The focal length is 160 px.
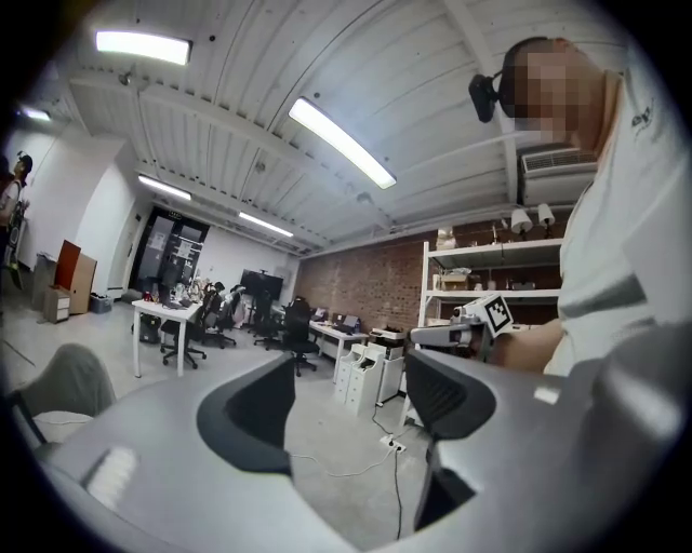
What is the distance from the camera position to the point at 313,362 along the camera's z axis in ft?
9.802

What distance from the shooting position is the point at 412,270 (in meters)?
2.566

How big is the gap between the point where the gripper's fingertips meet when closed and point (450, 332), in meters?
0.208

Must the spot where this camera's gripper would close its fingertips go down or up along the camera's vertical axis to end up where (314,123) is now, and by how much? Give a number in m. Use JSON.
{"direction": "up", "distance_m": 1.285}

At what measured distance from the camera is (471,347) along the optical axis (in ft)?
0.760

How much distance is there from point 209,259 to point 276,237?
6.840 feet

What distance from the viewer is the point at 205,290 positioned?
184.7 centimetres

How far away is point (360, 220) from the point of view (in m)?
3.266

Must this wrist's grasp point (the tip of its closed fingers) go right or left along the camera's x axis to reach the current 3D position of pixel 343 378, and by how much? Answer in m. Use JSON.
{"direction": "left", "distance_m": 0.096}

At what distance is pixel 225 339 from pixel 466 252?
4.359m

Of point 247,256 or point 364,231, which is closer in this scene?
point 364,231

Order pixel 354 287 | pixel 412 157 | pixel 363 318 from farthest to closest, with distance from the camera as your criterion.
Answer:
pixel 354 287, pixel 363 318, pixel 412 157

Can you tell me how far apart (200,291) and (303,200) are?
2.574 metres

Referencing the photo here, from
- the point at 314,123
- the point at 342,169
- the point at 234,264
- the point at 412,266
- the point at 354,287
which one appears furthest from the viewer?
the point at 234,264

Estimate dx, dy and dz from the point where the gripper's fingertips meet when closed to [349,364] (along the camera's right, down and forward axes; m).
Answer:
(-0.017, 1.027, 1.685)

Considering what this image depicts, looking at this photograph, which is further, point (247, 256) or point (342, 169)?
point (247, 256)

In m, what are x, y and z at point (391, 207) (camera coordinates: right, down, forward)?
(0.713, -1.138, 2.667)

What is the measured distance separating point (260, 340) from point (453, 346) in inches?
161.28

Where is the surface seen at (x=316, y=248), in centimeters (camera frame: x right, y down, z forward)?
(-106.7, -77.5, 500.1)

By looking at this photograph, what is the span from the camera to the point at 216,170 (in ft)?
6.748

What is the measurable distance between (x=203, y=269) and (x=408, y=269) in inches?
204.33

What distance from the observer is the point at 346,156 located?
136.0 cm

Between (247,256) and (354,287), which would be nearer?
(354,287)

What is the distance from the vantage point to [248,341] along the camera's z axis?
3.196 meters

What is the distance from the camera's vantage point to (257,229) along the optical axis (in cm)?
407.1

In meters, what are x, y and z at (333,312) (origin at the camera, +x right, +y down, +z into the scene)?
(-0.387, 0.892, 3.663)

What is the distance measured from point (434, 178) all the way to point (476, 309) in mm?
2245
